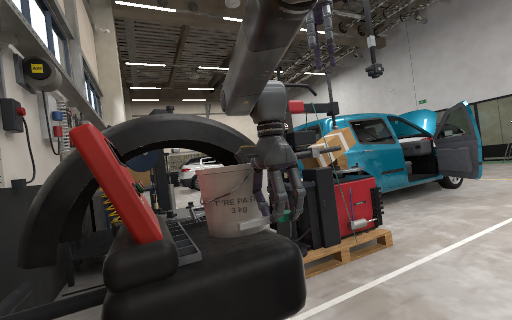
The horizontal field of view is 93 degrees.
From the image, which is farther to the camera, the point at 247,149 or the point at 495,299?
the point at 495,299

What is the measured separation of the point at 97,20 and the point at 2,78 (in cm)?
620.1

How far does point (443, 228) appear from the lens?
2.633m

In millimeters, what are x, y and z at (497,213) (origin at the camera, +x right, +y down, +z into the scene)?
(2902, 643, 2905)

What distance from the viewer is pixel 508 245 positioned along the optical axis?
2058 mm

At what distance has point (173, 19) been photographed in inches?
293.11

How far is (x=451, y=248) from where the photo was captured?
213.2cm

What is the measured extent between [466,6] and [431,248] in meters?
10.656

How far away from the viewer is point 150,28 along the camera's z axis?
32.302 ft

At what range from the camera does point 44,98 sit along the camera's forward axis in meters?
2.040

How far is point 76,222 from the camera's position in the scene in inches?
43.80

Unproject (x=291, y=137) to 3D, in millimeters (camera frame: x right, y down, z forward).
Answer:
(335, -212, 2277)

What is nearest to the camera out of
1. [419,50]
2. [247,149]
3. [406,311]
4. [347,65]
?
[247,149]

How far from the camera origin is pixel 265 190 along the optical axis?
67.8 cm

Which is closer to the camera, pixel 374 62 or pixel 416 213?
pixel 416 213

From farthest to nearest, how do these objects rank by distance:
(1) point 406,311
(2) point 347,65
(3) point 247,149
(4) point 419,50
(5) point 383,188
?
1. (2) point 347,65
2. (4) point 419,50
3. (5) point 383,188
4. (1) point 406,311
5. (3) point 247,149

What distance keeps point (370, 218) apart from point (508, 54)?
957.6cm

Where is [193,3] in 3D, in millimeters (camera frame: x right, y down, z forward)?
(-1959, -4904, 7573)

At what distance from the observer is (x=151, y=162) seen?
2.132 m

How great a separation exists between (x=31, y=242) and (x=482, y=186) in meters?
6.203

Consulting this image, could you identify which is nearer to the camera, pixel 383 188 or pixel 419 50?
pixel 383 188

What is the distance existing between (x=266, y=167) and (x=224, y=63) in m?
14.295

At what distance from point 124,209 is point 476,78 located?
11.741 m
